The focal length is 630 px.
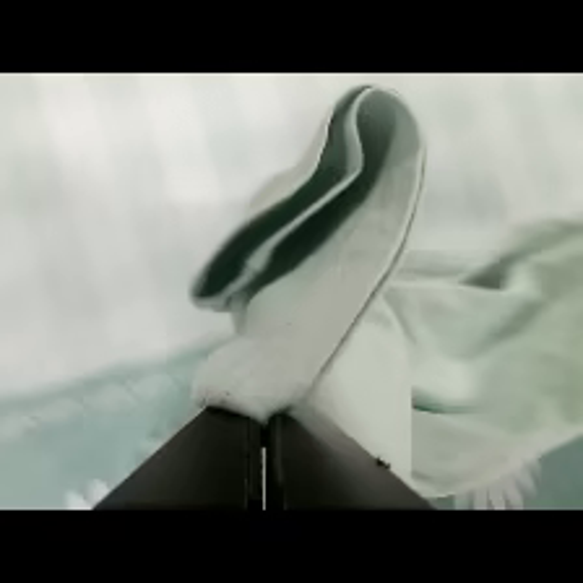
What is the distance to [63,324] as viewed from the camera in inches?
17.85

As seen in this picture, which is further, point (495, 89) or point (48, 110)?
point (495, 89)

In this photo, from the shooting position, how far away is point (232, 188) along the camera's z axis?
50.3 centimetres

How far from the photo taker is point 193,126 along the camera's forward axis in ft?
1.63

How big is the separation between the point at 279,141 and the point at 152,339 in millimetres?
194

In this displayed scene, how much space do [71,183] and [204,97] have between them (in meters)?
0.13

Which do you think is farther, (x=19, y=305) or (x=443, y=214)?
(x=443, y=214)

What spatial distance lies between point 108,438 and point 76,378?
0.160ft

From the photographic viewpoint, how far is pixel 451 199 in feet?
1.85

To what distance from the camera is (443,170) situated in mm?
564

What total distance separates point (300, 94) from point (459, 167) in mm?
161

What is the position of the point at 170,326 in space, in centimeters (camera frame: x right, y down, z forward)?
(-7.7, 1.9, 47.5)

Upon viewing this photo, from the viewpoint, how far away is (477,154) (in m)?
0.58

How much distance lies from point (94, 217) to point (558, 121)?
450mm

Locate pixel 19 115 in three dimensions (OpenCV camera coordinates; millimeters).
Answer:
(-184, -136, 456)

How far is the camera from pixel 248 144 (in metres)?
0.51

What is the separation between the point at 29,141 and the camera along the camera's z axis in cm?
45.7

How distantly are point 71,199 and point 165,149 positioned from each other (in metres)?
0.08

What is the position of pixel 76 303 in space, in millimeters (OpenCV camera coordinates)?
(-143, 1, 458)

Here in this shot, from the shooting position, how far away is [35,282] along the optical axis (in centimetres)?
45.1

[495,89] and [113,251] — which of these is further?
[495,89]
